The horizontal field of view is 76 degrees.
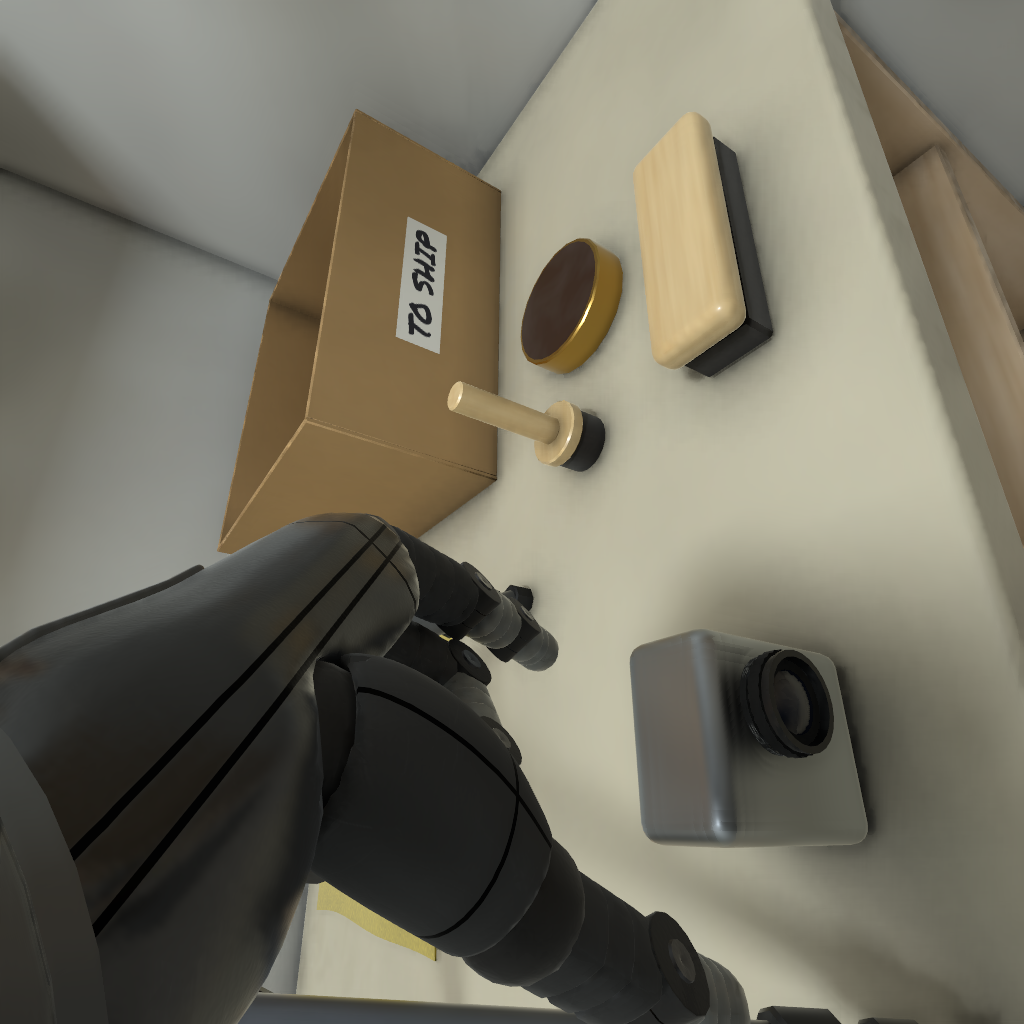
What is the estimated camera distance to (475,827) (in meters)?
0.08

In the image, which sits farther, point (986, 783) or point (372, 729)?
point (986, 783)

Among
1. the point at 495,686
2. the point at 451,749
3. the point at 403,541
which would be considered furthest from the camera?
the point at 495,686

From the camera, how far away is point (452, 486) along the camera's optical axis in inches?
18.95

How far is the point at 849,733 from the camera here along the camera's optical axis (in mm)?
220

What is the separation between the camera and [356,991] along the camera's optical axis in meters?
0.47

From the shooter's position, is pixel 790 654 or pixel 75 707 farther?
pixel 790 654

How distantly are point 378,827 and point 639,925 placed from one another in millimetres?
49

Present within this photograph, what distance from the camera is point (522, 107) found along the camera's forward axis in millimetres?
617

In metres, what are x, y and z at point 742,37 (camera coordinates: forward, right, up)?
(0.357, 0.125, 0.258)

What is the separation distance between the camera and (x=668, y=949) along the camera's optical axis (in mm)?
98

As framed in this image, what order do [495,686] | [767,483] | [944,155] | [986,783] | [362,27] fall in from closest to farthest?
[986,783] → [767,483] → [495,686] → [362,27] → [944,155]

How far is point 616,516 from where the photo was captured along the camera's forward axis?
35.0 centimetres

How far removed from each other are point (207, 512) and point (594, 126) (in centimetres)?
50.1

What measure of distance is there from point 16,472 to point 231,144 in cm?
37.4

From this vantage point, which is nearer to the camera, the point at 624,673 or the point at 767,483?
the point at 767,483

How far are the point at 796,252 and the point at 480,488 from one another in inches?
10.38

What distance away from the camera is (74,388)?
64.0cm

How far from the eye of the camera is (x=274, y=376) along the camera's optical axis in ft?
2.27

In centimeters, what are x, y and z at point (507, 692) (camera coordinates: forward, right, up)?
(39.8, -0.3, -10.9)

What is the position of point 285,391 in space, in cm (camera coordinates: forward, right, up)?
(69.4, -23.9, 12.7)

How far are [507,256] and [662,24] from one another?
191 millimetres

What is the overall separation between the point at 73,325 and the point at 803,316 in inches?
27.14
